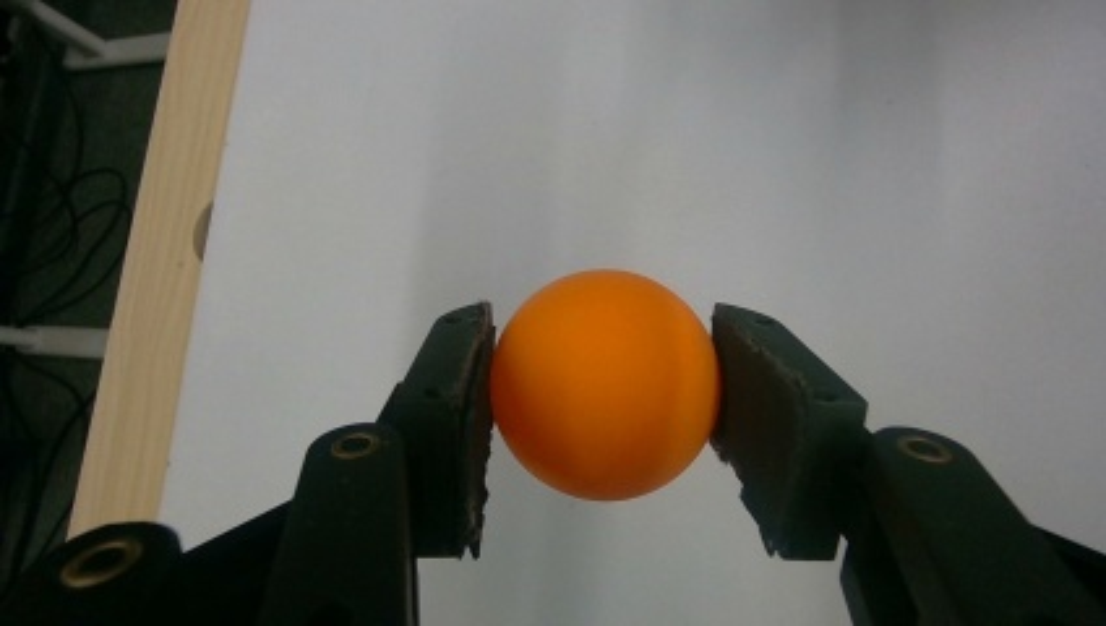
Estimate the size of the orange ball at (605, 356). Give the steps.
True span ≈ 3.4 cm
Edges: (605, 272), (605, 499)
Apparent span = 499 − 272 = 227 px
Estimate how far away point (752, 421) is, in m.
0.077
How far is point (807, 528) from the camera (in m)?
0.068
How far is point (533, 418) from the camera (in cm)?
7.8
